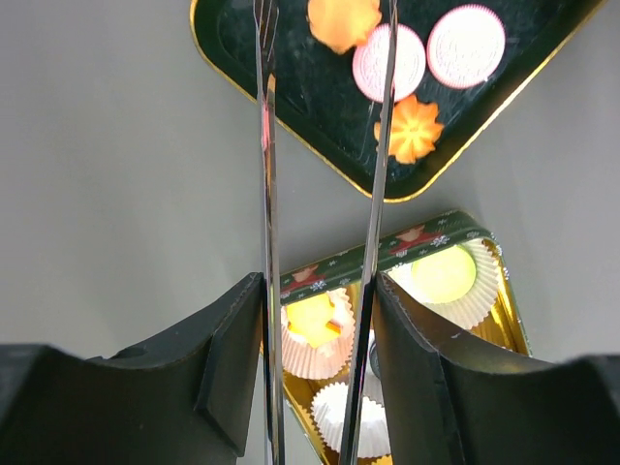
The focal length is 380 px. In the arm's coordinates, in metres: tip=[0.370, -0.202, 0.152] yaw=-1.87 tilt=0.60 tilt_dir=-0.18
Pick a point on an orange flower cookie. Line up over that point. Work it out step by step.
Orange flower cookie: at (417, 131)
Spot straight below the gripper: (333, 209)
Offset right in the image ≈ 0.054 m
Offset up in the image ≈ 0.055 m
Image right, in the arm's axes = (cos(yaw), sin(yaw)) = (cos(-1.87), sin(-1.87)) = (-0.295, -0.956)
Image up, in the arm's axes = (-sin(yaw), cos(yaw)) = (0.956, -0.295)
Move = offset right · image right + offset up · image up = 0.054 · (-0.295, -0.956) + 0.055 · (0.956, -0.295) = (0.037, -0.068) m
Goal = tip + move = (0.370, -0.202) + (0.037, -0.068) = (0.407, -0.270) m
Length of the move = √(0.037² + (-0.068)²) = 0.077 m
Lined up before moving (within 0.02 m)? 0.077 ≥ 0.02, so no
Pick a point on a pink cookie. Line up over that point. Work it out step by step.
Pink cookie: at (468, 38)
Spot straight below the gripper: (333, 209)
Offset right in the image ≈ 0.081 m
Offset up in the image ≈ 0.109 m
Image right, in the arm's axes = (cos(yaw), sin(yaw)) = (cos(-1.87), sin(-1.87)) = (-0.295, -0.956)
Image up, in the arm's axes = (-sin(yaw), cos(yaw)) = (0.956, -0.295)
Move = offset right · image right + offset up · image up = 0.081 · (-0.295, -0.956) + 0.109 · (0.956, -0.295) = (0.080, -0.110) m
Goal = tip + move = (0.370, -0.202) + (0.080, -0.110) = (0.450, -0.312) m
Length of the move = √(0.080² + (-0.110)²) = 0.136 m
Lined up before moving (within 0.02 m)? 0.136 ≥ 0.02, so no
